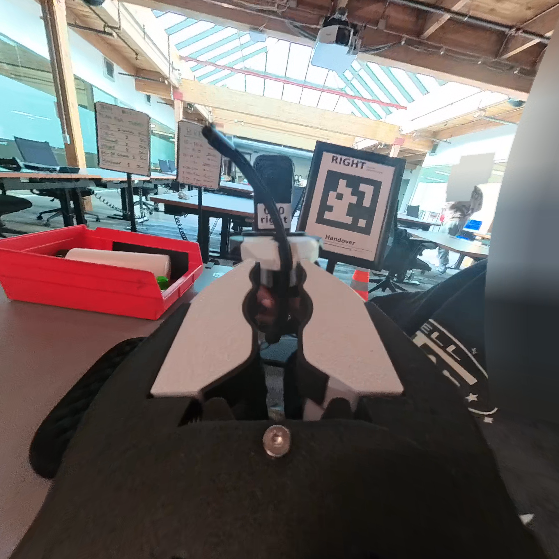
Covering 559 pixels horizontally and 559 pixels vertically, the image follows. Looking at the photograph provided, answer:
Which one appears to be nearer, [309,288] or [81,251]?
[309,288]

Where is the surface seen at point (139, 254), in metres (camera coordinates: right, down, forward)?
(-0.305, -0.054, 0.512)

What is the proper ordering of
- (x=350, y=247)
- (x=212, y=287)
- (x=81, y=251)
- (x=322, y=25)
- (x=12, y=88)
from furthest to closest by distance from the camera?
(x=12, y=88), (x=322, y=25), (x=350, y=247), (x=81, y=251), (x=212, y=287)

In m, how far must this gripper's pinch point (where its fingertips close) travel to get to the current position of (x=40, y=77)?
7.051

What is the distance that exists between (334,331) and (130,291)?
16.41 inches

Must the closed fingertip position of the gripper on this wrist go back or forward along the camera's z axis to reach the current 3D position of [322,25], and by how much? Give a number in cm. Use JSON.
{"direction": "forward", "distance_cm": 268.9}

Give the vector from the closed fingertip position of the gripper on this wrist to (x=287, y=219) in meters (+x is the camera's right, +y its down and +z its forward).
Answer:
(0.011, -0.062, 0.140)

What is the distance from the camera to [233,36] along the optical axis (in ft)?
15.290

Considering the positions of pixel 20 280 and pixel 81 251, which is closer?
pixel 20 280

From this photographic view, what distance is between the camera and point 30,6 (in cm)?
393.4

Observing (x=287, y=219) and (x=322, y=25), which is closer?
(x=287, y=219)

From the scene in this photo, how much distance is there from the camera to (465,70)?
136.76 inches

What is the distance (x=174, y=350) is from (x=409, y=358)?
0.073 meters

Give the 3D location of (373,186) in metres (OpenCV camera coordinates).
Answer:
(0.253, -0.249, 0.629)

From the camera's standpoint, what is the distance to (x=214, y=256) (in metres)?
2.968

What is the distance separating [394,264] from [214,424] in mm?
2553

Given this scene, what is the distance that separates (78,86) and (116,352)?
696.3 centimetres

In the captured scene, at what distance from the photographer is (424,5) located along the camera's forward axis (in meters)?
2.584

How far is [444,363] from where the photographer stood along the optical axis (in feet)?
0.882

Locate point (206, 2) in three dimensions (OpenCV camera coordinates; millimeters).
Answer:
(-951, -3624, 3071)

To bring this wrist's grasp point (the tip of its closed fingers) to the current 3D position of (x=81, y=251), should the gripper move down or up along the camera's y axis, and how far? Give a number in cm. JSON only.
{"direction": "up", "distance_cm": 4.8}

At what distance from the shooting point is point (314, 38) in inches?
126.58

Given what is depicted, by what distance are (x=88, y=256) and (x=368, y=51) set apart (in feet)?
14.768

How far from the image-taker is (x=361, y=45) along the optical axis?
329.5cm

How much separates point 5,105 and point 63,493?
6.547 m

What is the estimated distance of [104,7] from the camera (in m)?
3.790

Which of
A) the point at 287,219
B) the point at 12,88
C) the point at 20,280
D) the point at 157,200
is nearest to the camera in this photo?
the point at 287,219
